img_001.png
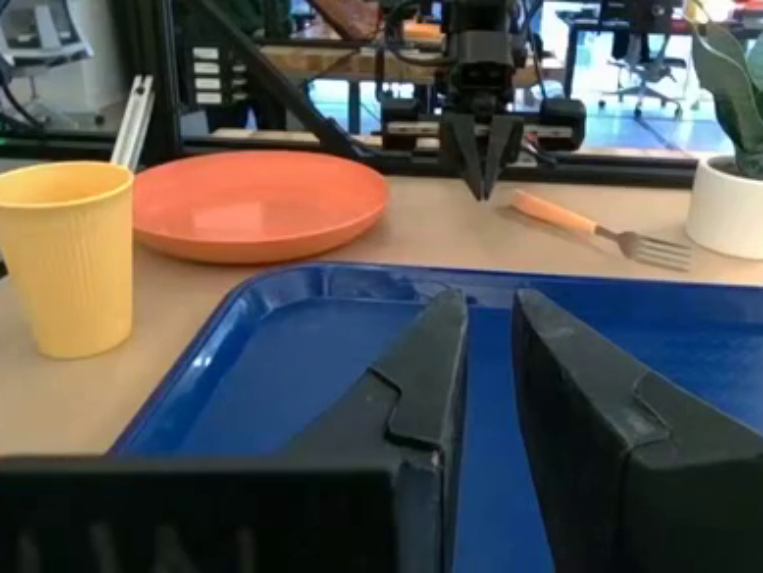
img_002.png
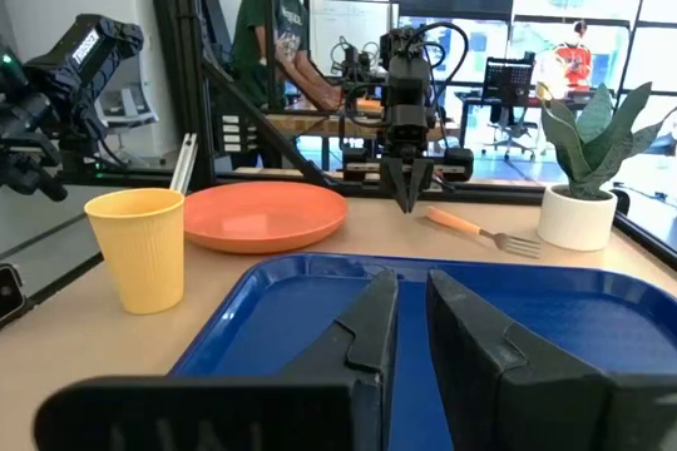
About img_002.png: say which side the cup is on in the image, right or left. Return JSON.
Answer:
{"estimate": "left"}
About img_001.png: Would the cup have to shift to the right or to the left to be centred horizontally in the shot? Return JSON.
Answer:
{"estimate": "right"}
